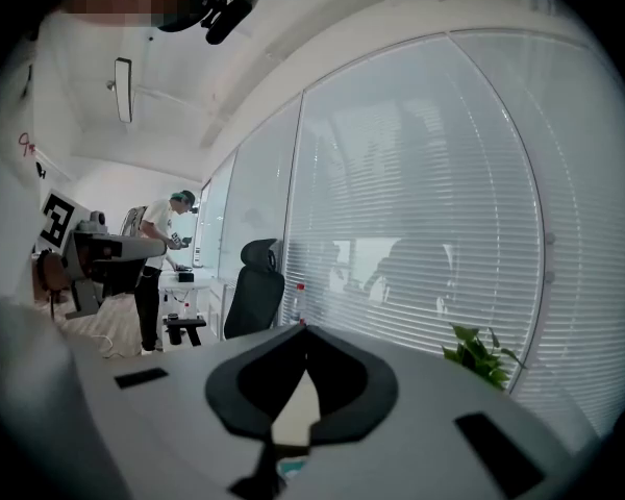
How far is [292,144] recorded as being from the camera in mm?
939

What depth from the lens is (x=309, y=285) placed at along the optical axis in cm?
76.1

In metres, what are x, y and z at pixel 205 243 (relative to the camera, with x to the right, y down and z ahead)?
(-1.649, -0.105, 2.152)

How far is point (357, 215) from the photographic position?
627 mm

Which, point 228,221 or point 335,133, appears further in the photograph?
point 228,221

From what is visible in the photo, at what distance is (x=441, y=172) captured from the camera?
0.421m

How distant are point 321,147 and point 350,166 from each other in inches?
9.89

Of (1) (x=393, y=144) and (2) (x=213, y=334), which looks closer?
(1) (x=393, y=144)

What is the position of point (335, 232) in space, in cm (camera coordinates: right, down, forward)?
(10.4, -7.7, 69.1)

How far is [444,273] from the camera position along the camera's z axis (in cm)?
41.0

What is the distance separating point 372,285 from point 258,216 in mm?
916

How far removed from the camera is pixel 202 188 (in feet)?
9.636

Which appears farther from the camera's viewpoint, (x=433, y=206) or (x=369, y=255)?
(x=369, y=255)

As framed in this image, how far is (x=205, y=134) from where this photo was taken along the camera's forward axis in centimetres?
248.0

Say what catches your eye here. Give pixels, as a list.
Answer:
- lid (295, 405)
- person (155, 271)

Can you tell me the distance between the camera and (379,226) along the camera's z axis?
564 mm

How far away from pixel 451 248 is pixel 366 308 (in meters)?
0.369

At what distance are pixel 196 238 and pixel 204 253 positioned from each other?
1198 mm
